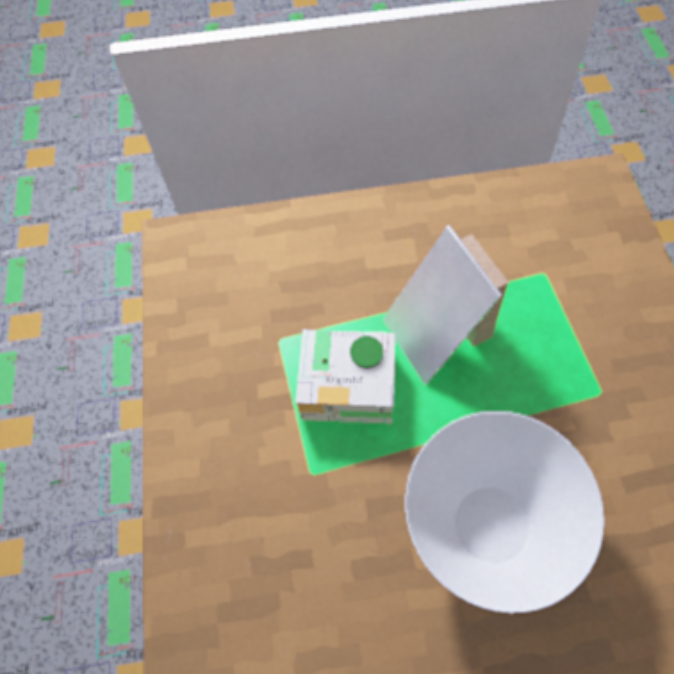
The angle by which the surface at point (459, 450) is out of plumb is 33°.
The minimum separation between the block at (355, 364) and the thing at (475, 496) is 7.8 centimeters.
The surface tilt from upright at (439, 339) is 30°.
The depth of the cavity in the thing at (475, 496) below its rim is 9.8 centimeters.
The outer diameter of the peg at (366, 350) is 4.4 centimeters.
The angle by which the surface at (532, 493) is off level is 53°.
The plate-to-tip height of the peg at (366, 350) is 0.7 centimeters.
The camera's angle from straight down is 27°.
